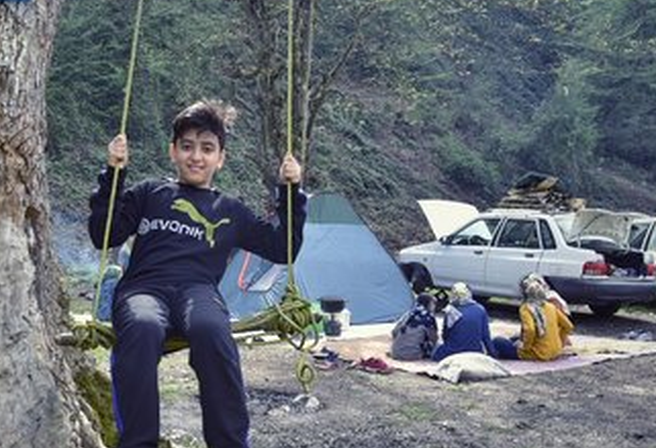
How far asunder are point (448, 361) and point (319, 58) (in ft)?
48.0

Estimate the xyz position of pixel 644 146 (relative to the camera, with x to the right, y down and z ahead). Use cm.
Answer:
(1026, -250, 3130)

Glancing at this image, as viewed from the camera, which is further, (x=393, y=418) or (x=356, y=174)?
(x=356, y=174)

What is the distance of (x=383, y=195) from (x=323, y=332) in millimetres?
13245

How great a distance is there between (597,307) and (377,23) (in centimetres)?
837

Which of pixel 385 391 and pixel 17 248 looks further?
pixel 385 391

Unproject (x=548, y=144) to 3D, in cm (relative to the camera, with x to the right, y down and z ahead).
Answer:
(652, -235, 2830)

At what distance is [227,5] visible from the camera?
66.0 ft

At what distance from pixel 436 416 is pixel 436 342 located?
279cm

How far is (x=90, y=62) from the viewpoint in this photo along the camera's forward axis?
18.7m

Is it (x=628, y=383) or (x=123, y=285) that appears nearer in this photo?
(x=123, y=285)

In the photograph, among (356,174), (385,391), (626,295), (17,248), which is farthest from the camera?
(356,174)

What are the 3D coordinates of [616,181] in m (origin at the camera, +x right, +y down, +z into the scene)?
(9.09, -1.33, 30.31)

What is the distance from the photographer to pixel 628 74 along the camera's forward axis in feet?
93.7

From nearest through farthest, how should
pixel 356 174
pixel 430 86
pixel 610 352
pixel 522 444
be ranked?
1. pixel 522 444
2. pixel 610 352
3. pixel 356 174
4. pixel 430 86

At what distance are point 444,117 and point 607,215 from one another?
13.9 meters

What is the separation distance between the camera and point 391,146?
27227 millimetres

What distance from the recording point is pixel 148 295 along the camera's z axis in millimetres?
3561

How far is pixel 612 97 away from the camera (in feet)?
99.8

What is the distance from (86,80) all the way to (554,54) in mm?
19814

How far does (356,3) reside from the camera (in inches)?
578

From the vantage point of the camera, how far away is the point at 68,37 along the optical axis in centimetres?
1860

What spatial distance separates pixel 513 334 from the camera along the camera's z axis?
12.3m
